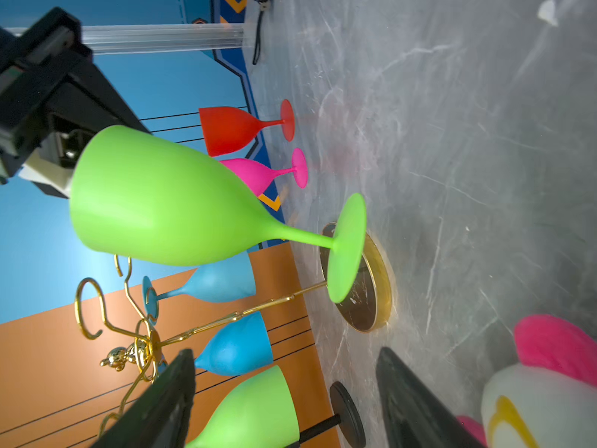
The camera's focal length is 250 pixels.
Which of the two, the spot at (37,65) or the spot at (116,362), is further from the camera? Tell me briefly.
The spot at (116,362) sits farther back.
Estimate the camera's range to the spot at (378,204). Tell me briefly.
I'd say 0.300 meters.
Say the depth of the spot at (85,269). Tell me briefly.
The camera is 0.574 meters from the spot at (85,269).
